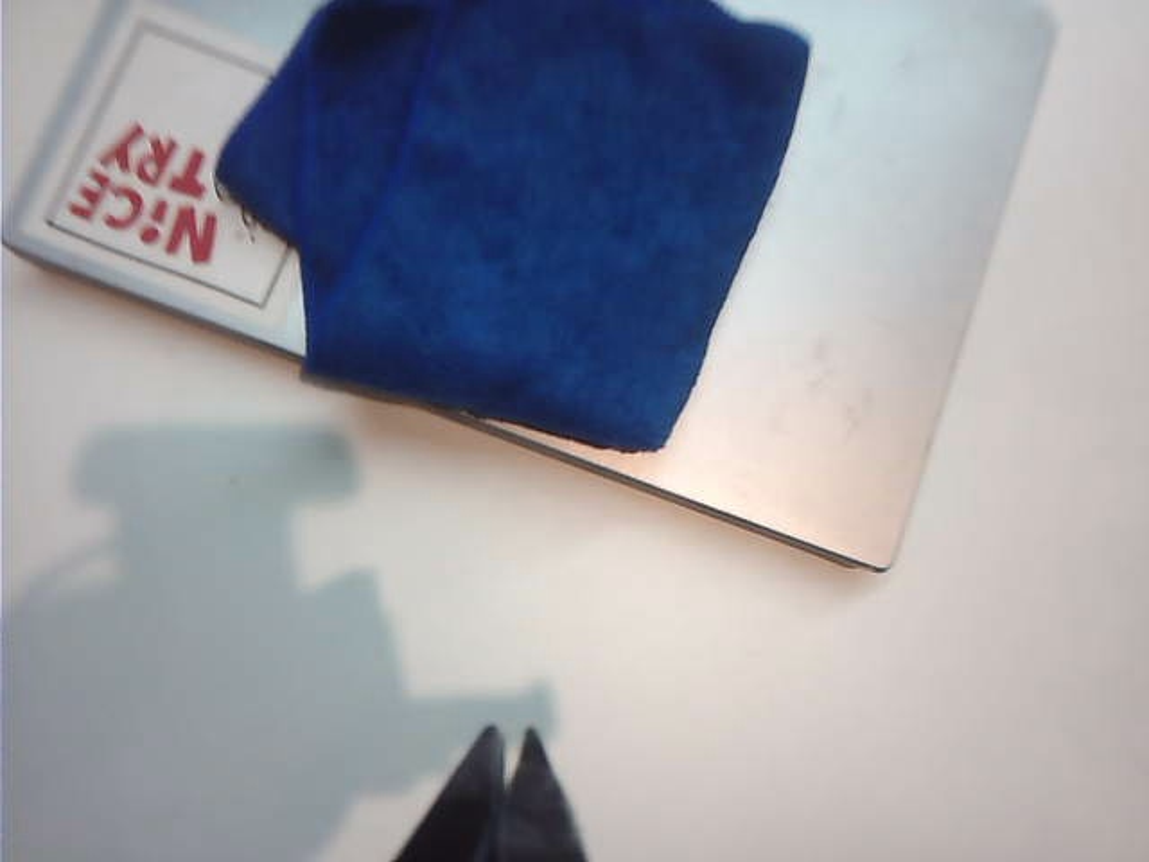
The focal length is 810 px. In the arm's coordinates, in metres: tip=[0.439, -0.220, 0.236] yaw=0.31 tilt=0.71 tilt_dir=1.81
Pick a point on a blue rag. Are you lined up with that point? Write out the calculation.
Blue rag: pixel (516, 189)
Going straight down, the gripper lands at: (524, 652)
Gap right in the picture ≈ -0.009 m
Gap up in the picture ≈ 0.151 m
Picture right, in the arm's axes = (cos(yaw), sin(yaw)) = (cos(0.31), sin(0.31)) = (0.952, 0.305)
Picture up, in the arm's axes = (-sin(yaw), cos(yaw)) = (-0.305, 0.952)
Move = gap right × picture right + gap up × picture up = -0.009 × (0.952, 0.305) + 0.151 × (-0.305, 0.952) = (-0.055, 0.141) m
New position = tip + move = (0.439, -0.220) + (-0.055, 0.141) = (0.384, -0.079) m
Distance to move = √((-0.055)² + 0.141²) = 0.151 m
Lined up (within 0.02 m)? 0.151 ≥ 0.02, so no
